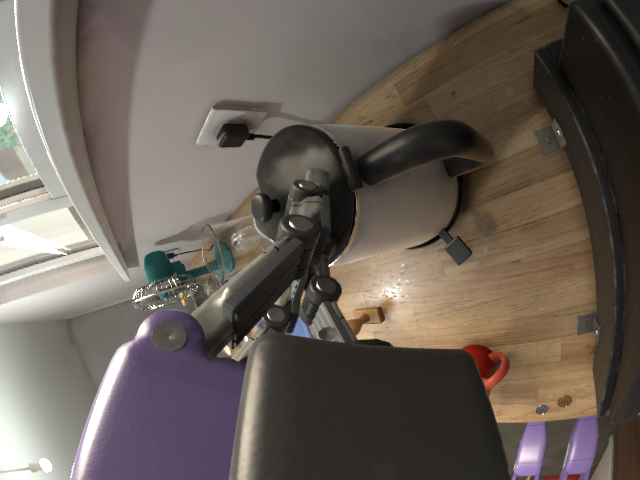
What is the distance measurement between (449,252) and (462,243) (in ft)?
0.069

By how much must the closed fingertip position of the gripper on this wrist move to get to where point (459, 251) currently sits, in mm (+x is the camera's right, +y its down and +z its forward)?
(177, 19, 112)

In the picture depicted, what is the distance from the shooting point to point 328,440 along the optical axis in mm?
16

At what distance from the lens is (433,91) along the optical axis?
27.3 centimetres

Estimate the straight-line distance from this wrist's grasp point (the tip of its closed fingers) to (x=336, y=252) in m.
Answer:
0.028

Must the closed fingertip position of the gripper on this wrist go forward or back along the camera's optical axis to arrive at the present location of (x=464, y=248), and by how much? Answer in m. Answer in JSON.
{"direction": "forward", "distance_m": 0.106}

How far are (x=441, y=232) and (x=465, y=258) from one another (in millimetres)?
44

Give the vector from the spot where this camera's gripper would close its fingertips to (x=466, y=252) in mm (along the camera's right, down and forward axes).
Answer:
(183, 20, 105)

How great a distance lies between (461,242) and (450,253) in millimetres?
20

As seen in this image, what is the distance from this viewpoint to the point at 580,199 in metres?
0.170

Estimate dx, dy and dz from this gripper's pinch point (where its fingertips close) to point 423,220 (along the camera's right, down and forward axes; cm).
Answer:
(10.7, -1.4, 6.7)

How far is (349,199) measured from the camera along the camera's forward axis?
0.150 m

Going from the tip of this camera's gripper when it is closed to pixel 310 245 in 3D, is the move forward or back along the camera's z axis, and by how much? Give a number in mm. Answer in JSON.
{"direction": "back", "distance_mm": 69}

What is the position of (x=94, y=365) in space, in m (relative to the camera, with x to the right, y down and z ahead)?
(-2.996, 1.667, 2.001)

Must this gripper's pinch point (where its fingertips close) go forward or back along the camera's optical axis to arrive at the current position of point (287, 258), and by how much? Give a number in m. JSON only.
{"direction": "back", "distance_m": 0.082}

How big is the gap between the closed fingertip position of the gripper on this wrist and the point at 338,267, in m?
0.336

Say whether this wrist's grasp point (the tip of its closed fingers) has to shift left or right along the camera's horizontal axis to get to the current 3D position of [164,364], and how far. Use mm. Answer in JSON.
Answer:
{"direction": "left", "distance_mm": 18}

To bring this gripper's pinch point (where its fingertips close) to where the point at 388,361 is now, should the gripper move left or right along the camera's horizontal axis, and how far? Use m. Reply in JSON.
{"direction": "right", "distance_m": 0.017}

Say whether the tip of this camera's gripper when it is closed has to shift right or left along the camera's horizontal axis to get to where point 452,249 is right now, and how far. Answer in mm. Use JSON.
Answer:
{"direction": "right", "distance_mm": 170}

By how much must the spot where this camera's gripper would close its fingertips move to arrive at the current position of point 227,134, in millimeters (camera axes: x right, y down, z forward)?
(-115, -136, 141)
